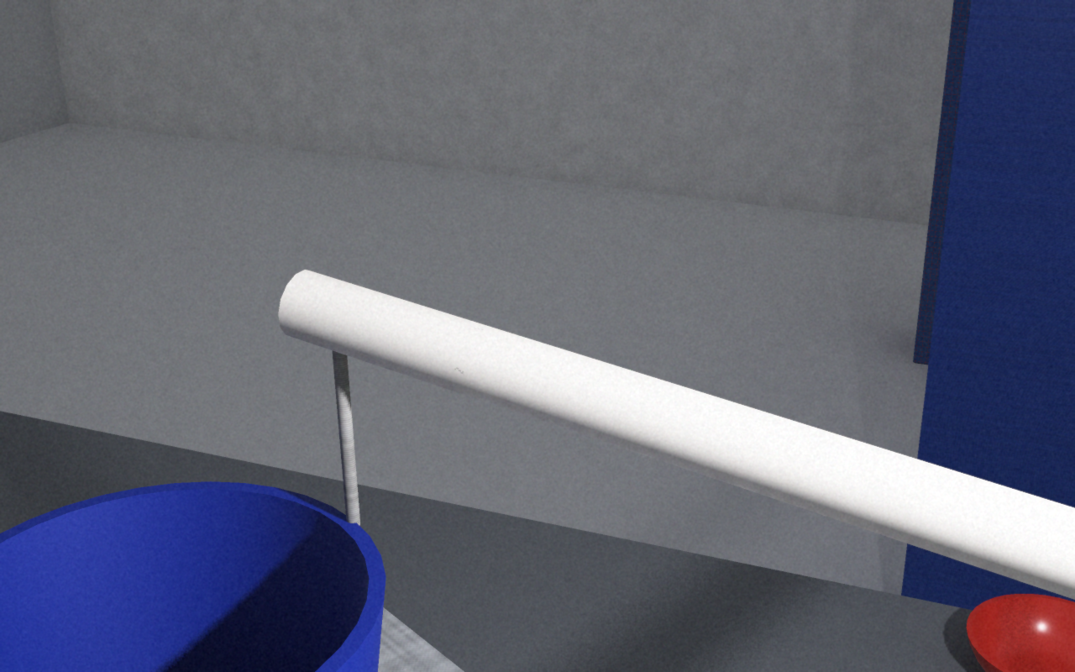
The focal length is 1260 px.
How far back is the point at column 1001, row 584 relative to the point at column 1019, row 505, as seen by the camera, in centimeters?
approx. 146 cm
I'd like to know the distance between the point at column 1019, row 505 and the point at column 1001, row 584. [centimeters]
approx. 159 cm
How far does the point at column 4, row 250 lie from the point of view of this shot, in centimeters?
approx. 345 cm
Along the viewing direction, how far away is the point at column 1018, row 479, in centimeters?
approx. 158 cm
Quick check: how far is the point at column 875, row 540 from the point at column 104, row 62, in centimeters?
approx. 364 cm
